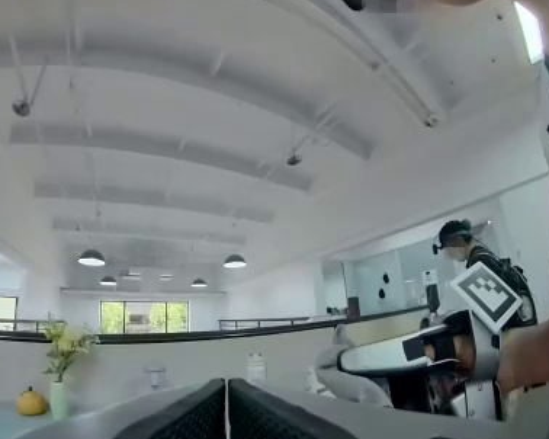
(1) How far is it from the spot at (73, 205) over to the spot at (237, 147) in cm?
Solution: 362
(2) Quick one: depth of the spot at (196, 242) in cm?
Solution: 562
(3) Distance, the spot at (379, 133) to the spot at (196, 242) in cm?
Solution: 474
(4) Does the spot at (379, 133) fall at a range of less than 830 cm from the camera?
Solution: Yep.
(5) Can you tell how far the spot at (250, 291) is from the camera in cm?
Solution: 567
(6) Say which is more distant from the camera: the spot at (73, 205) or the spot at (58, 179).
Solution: spot at (73, 205)
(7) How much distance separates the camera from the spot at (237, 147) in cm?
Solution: 366
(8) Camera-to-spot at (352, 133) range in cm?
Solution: 354
